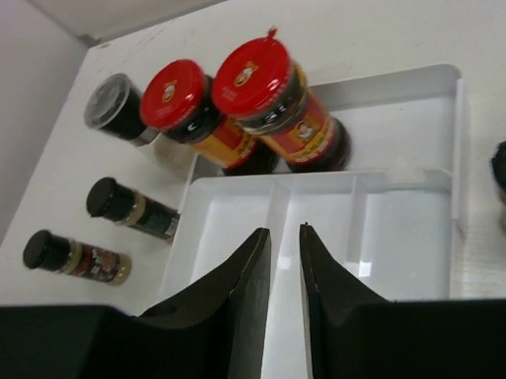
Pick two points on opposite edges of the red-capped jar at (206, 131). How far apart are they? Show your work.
Real span ≈ 12.2 cm
Edges: (155, 76), (245, 174)
Span in the image = √((245 − 155)² + (174 − 76)²) = 133 px
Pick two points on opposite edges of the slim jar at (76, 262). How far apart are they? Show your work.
Real span ≈ 3.5 cm
Edges: (74, 275), (80, 243)
Span in the image = √((80 − 74)² + (275 − 243)²) = 33 px
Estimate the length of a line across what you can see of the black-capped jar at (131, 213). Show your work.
Real span ≈ 3.5 cm
Edges: (127, 226), (138, 192)
Span in the image = √((138 − 127)² + (226 − 192)²) = 36 px
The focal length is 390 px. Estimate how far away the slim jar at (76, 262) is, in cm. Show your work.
Distance = focal length × real span / span in the image = 390 × 3.5 / 33 = 41.4 cm
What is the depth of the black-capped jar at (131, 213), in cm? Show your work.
Distance = focal length × real span / span in the image = 390 × 3.5 / 36 = 37.9 cm
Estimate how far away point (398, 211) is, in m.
0.325
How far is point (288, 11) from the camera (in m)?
0.508
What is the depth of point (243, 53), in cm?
28.9
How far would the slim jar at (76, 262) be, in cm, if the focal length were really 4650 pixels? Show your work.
Distance = focal length × real span / span in the image = 4650 × 3.5 / 33 = 493.2 cm
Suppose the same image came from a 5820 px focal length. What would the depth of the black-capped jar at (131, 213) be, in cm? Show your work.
Distance = focal length × real span / span in the image = 5820 × 3.5 / 36 = 565.8 cm
